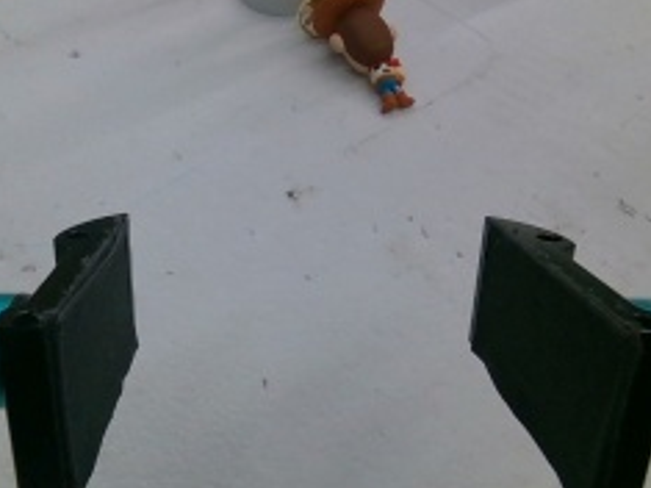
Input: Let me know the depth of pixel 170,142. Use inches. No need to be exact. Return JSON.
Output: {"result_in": 11}
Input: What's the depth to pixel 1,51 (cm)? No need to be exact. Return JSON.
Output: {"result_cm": 31}
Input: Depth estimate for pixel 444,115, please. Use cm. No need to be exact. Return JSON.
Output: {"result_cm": 31}
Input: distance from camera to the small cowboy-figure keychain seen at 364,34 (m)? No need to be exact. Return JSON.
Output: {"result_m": 0.31}
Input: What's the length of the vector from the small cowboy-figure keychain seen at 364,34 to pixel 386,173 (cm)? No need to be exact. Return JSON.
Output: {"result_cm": 8}
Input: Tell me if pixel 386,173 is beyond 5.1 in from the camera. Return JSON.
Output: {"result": true}
